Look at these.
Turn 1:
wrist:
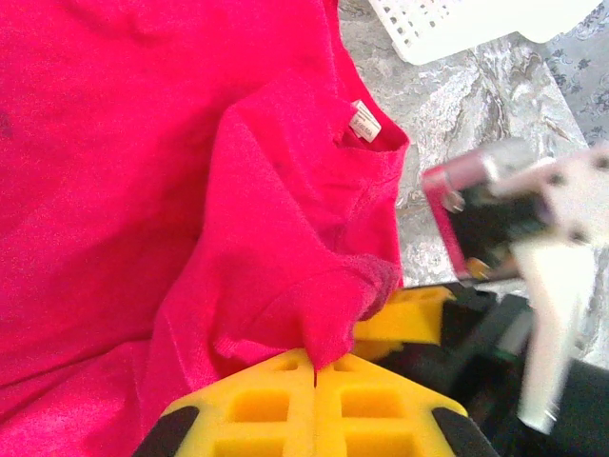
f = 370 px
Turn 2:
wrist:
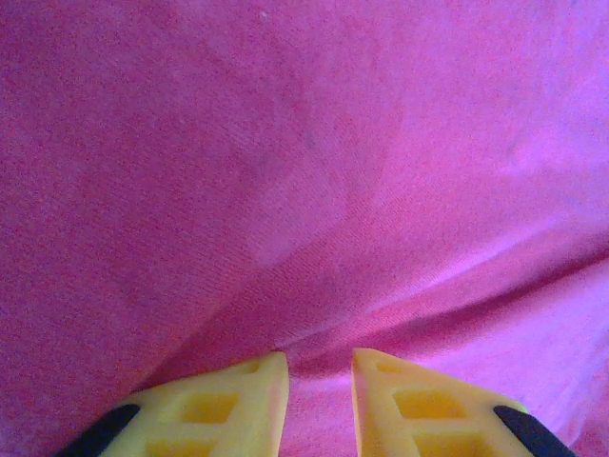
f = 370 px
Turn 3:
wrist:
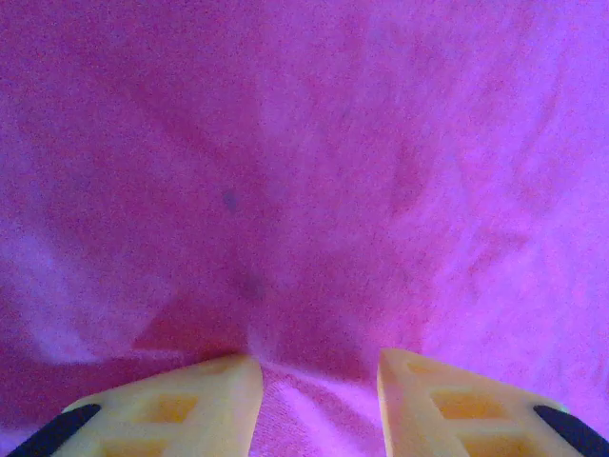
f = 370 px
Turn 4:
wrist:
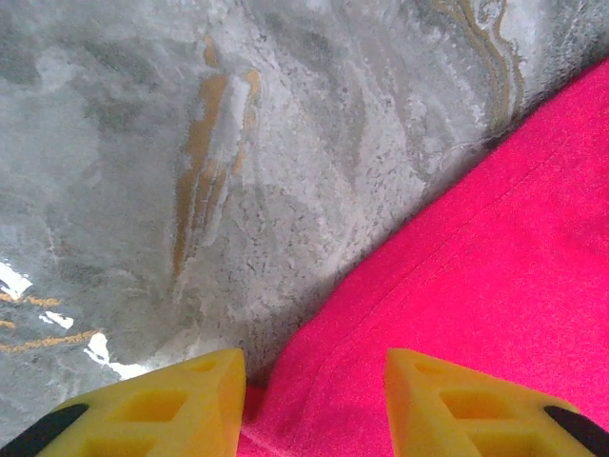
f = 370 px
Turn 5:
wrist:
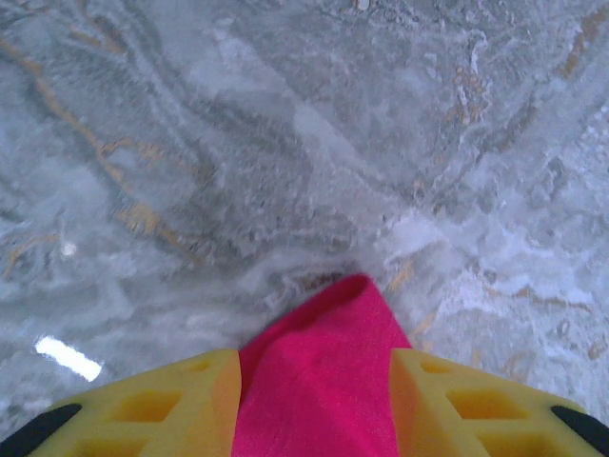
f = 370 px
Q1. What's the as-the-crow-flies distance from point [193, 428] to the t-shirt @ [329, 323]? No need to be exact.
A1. 62 mm

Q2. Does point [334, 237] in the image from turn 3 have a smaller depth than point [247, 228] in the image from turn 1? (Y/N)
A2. Y

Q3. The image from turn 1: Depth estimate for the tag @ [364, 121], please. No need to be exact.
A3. 246 mm

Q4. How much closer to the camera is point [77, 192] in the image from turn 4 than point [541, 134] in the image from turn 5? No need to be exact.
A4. 39 mm

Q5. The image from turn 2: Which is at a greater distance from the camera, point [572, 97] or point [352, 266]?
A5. point [572, 97]

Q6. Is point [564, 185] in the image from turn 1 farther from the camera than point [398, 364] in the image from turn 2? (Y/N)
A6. Y

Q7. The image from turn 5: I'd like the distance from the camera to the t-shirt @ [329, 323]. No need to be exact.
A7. 118 mm

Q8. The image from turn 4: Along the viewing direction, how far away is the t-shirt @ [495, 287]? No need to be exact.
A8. 118 mm

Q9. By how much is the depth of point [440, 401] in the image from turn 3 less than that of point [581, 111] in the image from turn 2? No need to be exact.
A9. 69 mm

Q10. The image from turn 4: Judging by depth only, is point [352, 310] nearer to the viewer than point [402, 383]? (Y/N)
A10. N

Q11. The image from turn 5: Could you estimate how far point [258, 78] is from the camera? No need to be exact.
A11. 101 mm

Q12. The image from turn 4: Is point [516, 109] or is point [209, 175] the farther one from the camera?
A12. point [516, 109]

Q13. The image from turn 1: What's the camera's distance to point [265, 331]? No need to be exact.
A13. 108 mm

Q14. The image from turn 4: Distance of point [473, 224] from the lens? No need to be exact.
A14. 106 mm

